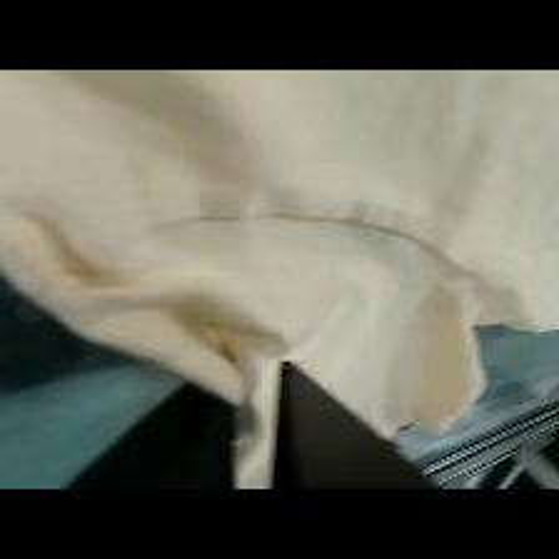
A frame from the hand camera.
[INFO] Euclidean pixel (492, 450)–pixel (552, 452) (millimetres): 116
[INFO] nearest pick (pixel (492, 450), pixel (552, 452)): pixel (492, 450)
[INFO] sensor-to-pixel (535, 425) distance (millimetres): 515
